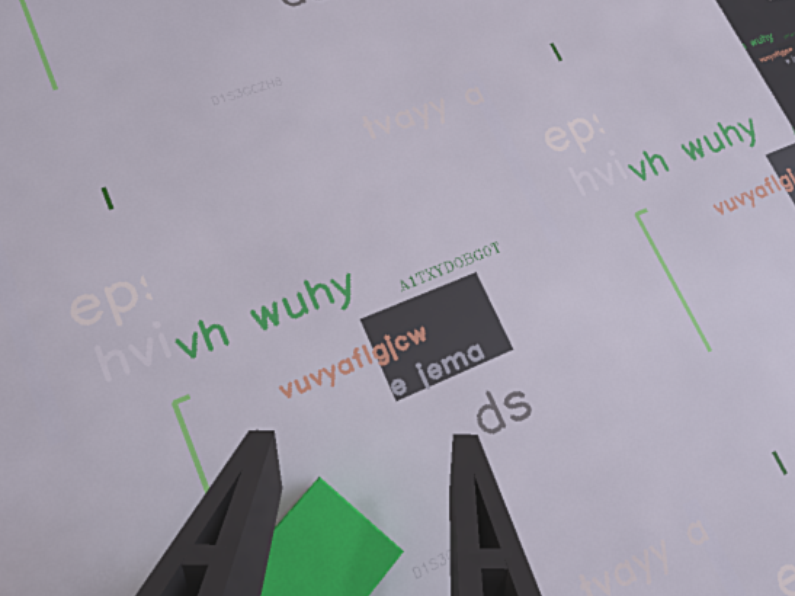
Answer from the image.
Lining my fingers up with the block at 319,573 takes a sideways move of 17 mm to the left.
The lateral offset of the surface at 330,211 from the gripper fingertips is 21 mm to the left.
In the left-right direction, the surface at 169,111 is displaced from the claw by 73 mm to the left.
With the gripper as reference, the surface at 303,2 sits to the left.
